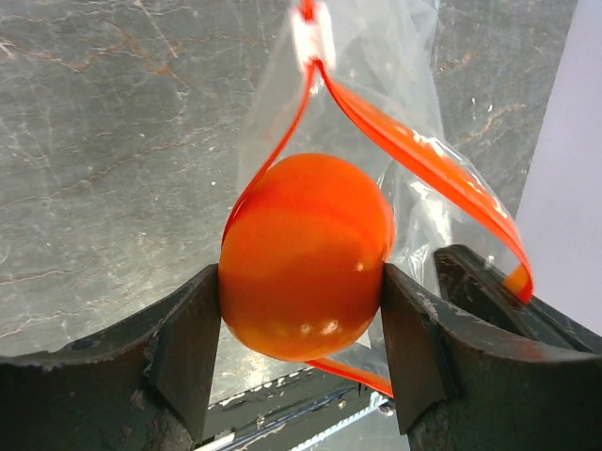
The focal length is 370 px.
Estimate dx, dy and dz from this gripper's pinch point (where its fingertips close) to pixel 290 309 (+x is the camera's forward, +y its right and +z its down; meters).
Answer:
(-0.027, -0.003, 0.009)

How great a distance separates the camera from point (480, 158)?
0.523 meters

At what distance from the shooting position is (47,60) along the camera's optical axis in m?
0.205

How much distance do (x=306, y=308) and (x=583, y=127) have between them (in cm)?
67.9

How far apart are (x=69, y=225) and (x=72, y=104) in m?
0.076

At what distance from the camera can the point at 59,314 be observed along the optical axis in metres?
0.248

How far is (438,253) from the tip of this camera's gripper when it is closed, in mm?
72

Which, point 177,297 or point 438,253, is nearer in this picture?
point 177,297

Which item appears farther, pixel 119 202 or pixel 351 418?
pixel 351 418

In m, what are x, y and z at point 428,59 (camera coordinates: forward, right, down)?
(0.393, 0.131, -0.178)

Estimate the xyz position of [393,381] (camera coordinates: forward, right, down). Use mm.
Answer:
(124, 30, 53)

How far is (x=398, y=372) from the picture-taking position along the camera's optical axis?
0.117m

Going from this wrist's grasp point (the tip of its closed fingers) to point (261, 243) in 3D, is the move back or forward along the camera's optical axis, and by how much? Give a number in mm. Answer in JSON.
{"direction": "back", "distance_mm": 25}

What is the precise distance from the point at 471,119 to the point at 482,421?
1.598 ft

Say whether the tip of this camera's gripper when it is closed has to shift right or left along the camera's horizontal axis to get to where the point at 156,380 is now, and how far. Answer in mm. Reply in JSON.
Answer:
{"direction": "left", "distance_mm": 30}

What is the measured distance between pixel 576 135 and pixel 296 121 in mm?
542

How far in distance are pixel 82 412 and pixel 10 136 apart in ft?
0.707

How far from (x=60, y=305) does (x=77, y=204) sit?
7.2 cm

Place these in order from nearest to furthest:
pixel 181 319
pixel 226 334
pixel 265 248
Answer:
pixel 181 319
pixel 265 248
pixel 226 334

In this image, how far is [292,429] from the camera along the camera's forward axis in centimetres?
43.5

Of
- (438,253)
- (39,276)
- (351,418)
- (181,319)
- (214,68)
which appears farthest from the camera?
(351,418)

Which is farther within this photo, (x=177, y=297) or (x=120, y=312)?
(x=120, y=312)

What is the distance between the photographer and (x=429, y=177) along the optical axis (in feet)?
0.438

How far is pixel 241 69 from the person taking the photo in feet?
0.898

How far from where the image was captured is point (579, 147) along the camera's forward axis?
59.8 centimetres

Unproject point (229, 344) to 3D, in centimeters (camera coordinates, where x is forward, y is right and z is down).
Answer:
(34.6, -7.2, 11.3)

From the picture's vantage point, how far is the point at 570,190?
61.3 centimetres
